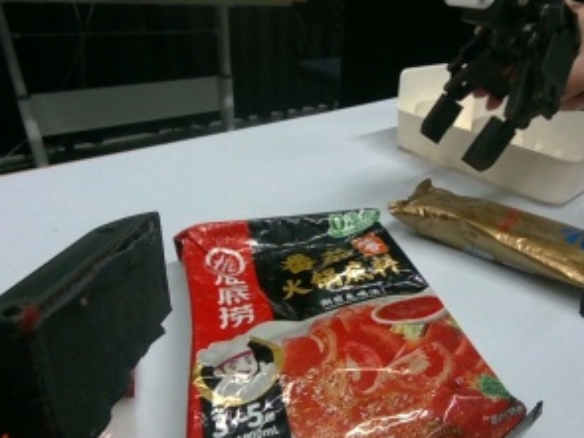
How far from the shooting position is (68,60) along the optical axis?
1841 mm

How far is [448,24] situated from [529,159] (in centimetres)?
94.5

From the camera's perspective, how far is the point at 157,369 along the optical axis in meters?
0.236

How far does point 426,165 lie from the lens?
0.488m

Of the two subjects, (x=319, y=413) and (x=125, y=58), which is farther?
(x=125, y=58)

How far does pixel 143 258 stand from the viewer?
86mm

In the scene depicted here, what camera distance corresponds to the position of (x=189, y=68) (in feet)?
7.033

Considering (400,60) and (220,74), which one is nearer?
(400,60)

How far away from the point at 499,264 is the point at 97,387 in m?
0.313

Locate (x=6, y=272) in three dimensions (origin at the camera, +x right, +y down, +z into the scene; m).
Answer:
(-0.190, 0.036, 0.307)

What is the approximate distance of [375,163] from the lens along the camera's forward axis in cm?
48.9

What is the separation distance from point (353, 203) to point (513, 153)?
6.59 inches

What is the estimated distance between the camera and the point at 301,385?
18.2cm

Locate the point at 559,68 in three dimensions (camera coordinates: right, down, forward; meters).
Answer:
(0.187, -0.106, 0.283)

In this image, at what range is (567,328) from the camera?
0.259 metres

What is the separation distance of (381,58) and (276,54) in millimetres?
1212

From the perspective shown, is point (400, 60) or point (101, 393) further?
point (400, 60)

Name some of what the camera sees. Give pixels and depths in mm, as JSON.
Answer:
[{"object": "gold packet", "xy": [497, 238], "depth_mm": 303}]
